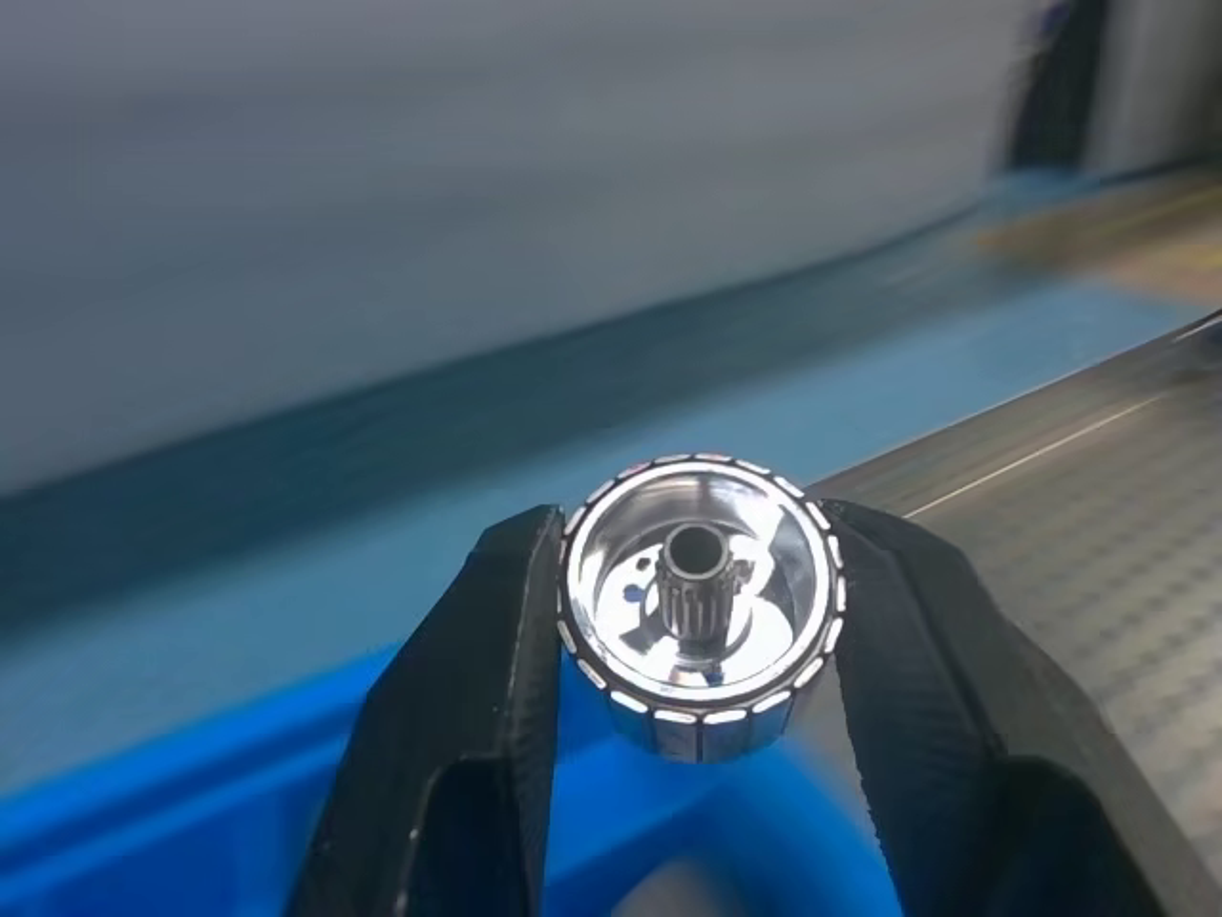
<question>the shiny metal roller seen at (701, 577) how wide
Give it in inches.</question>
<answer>Approximately 1.3in</answer>
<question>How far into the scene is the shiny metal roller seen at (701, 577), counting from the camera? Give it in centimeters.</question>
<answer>Approximately 8.5cm</answer>
